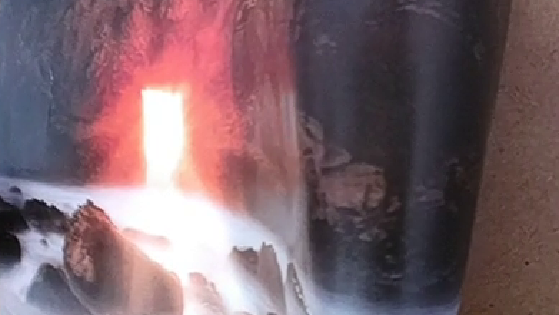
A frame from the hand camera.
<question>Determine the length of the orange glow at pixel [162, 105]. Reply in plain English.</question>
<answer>It's 1.2 in long.</answer>
